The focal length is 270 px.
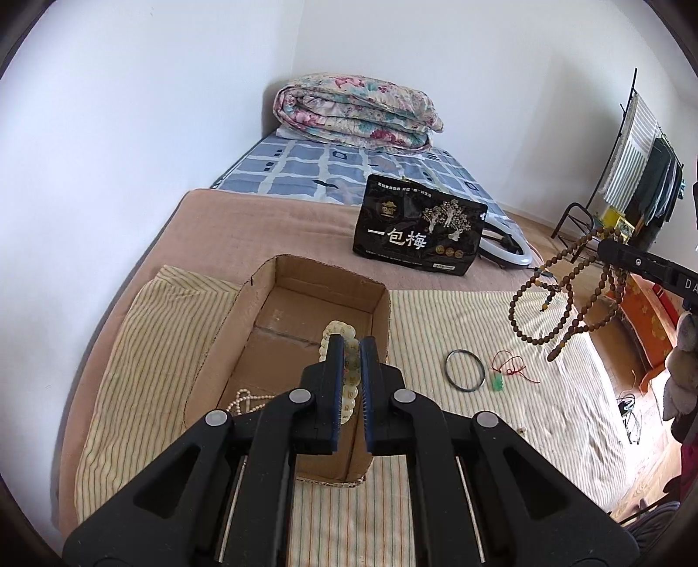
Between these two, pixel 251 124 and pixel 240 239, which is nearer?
pixel 240 239

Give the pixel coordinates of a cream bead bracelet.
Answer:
[337, 331]

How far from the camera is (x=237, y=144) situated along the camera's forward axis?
2.585 ft

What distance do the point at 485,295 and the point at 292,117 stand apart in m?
0.991

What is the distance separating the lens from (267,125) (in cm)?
107.5

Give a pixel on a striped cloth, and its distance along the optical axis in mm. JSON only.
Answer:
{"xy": [436, 313], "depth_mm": 425}

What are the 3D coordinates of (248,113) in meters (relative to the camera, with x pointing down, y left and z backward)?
(-0.580, 0.364, -0.791)

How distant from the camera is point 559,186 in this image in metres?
1.634

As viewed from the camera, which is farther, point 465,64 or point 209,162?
point 465,64

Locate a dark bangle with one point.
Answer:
(464,365)

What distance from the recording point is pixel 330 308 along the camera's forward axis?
384 millimetres

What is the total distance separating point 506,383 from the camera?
341 mm

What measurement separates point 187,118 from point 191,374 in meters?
0.515

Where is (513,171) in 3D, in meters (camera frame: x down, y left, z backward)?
(-0.765, -1.201, -1.610)

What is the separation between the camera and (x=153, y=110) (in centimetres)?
30.8

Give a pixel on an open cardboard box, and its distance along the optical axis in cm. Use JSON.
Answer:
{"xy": [306, 305], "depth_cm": 38.0}

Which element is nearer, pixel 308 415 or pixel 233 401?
pixel 308 415

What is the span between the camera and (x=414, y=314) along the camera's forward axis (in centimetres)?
41.6

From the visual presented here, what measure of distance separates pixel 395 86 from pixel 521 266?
90.8cm

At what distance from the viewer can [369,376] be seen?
0.286 ft

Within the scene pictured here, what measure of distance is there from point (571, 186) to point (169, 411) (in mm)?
2652
